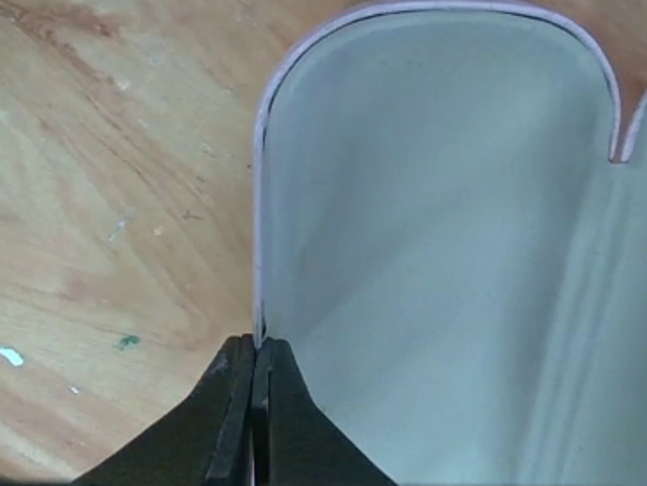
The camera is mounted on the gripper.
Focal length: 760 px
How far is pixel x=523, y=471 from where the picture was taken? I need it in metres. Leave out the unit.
0.175
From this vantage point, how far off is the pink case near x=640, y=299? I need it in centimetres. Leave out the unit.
15.2
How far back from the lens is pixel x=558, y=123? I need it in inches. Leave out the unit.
5.8
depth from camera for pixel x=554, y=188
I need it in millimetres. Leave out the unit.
151
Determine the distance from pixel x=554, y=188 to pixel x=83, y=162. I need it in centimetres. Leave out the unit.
9.2
